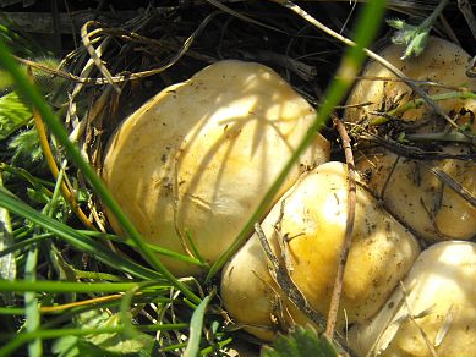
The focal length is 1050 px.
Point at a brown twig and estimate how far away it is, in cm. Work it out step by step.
Position in the image: (349, 229)
Edges: (329, 336), (342, 121)
Size in the image = √((342 - 329)² + (336 - 121)²) = 215 px
True size ≈ 6.4 cm
Depth = focal length · true size / size in the image = 1050 · 6.4 / 215 = 31.3 cm
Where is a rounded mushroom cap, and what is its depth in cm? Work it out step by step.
Position in the image: (207, 158)
Edges: (119, 231), (290, 87)
Size in the image = √((290 - 119)² + (231 - 87)²) = 224 px
True size ≈ 6.9 cm
Depth = focal length · true size / size in the image = 1050 · 6.9 / 224 = 32.3 cm
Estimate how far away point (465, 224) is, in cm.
32.9
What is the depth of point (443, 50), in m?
0.33
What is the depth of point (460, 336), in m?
0.31
